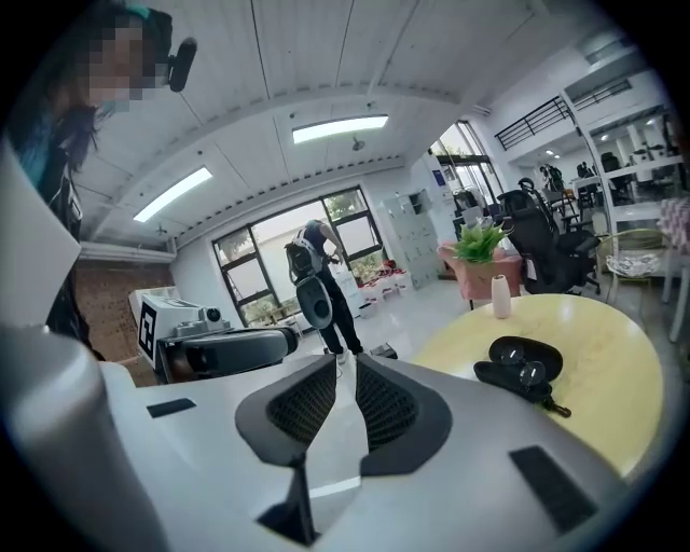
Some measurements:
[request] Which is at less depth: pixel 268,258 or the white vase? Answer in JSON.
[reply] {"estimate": "white vase"}
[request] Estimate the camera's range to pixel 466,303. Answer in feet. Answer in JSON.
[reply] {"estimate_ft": 6.1}
